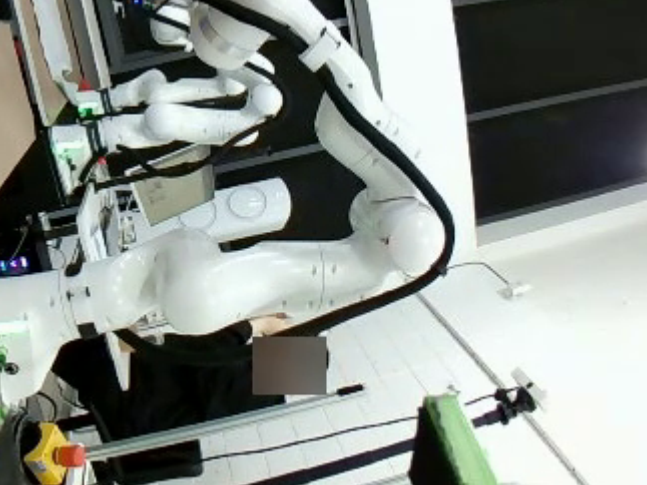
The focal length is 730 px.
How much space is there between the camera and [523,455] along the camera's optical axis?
3.620 m

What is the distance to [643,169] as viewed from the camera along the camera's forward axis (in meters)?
6.213

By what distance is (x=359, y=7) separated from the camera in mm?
4986

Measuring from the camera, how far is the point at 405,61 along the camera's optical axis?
5047 mm

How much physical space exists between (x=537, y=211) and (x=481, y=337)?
1.744 metres

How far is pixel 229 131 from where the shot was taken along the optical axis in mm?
2205

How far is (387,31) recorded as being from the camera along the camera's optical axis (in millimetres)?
4942

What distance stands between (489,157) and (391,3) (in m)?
1.572

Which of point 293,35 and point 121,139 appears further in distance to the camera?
point 121,139

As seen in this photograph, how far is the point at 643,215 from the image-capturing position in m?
5.823

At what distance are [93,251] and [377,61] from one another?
327.1 cm

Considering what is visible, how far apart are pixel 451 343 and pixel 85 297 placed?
3966 mm

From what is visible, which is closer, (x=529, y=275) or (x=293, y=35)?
(x=293, y=35)

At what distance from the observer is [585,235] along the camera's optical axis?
573.1 cm

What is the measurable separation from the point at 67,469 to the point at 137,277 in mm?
358

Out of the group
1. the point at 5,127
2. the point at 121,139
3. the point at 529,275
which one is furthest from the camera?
the point at 529,275

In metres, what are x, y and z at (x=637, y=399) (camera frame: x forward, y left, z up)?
(3.789, -1.788, -0.883)

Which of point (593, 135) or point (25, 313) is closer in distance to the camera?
point (25, 313)

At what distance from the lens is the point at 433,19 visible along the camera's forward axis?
4991mm

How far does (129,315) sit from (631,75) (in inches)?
230.83

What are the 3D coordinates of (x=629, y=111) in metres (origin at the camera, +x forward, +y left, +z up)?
(5.963, -2.724, 1.111)

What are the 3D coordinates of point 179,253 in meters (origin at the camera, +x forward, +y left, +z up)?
(1.040, 0.208, -0.017)

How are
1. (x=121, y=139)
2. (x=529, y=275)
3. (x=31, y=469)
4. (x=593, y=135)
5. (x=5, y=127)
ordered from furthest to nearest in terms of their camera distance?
(x=593, y=135) → (x=529, y=275) → (x=121, y=139) → (x=31, y=469) → (x=5, y=127)
